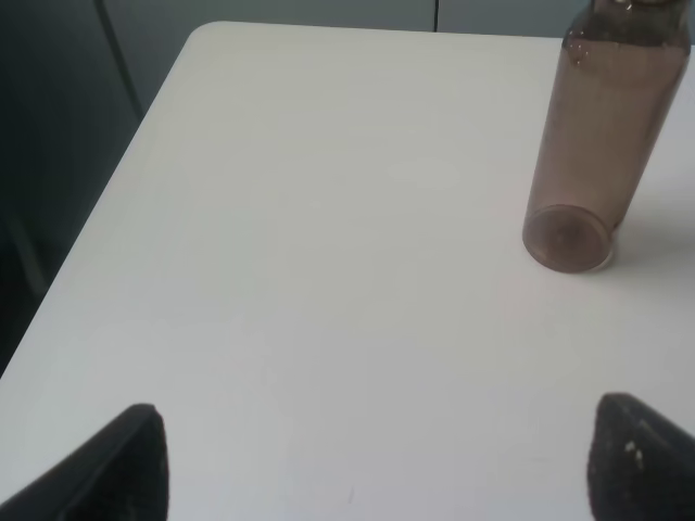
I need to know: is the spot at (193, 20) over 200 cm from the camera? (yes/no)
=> no
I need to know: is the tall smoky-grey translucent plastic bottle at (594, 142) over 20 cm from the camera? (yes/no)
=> yes
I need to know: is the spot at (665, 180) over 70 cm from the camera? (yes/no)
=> no
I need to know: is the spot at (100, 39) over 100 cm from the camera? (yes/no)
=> no
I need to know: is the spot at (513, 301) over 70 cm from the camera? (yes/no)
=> no
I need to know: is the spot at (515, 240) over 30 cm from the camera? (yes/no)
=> yes
